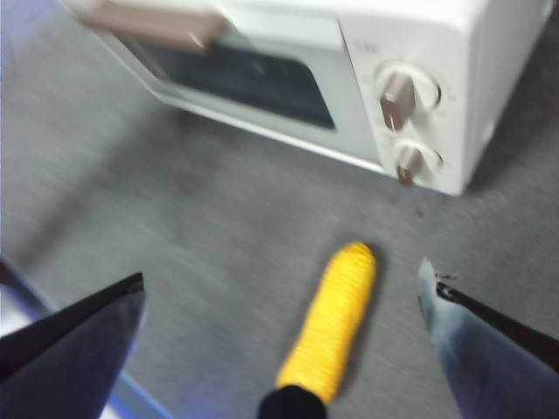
I'm curious how wide the corn is.
1. 4 centimetres
2. 2 centimetres
3. 8 centimetres
4. 1 centimetre

1

Give me a length estimate for the corn.
1. 21 centimetres
2. 37 centimetres
3. 12 centimetres

3

